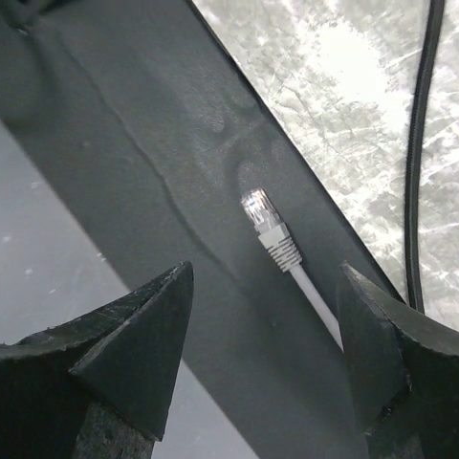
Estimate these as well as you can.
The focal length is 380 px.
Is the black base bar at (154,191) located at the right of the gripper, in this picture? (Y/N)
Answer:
N
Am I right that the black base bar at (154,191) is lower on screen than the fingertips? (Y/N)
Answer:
N
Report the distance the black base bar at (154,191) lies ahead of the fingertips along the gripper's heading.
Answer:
~6.1 cm
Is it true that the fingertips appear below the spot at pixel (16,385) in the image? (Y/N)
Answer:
N
